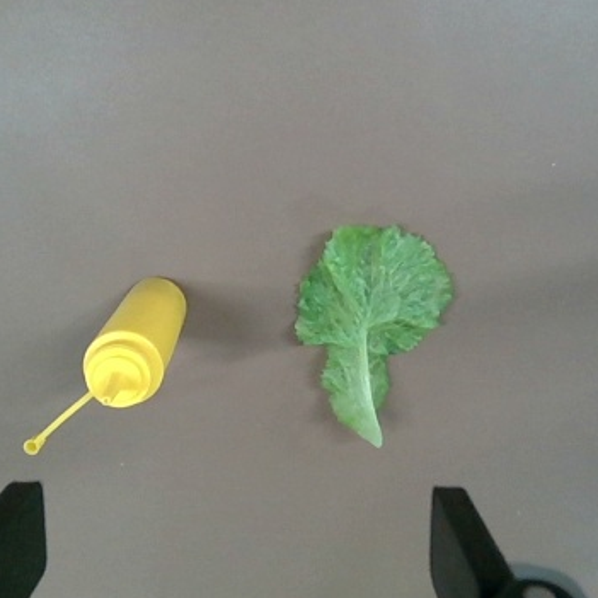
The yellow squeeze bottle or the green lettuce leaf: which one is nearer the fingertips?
Should be the yellow squeeze bottle.
